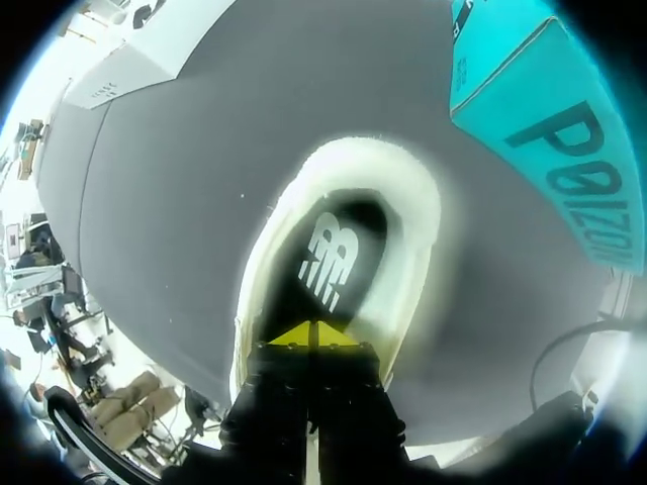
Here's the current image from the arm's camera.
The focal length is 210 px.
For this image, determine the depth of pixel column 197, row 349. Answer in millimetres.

199 mm

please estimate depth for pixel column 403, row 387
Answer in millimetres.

178 mm

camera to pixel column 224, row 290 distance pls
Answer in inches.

7.2 in

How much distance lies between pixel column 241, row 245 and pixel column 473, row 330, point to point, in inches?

9.6 in

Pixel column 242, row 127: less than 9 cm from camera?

no

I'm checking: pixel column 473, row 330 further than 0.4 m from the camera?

no

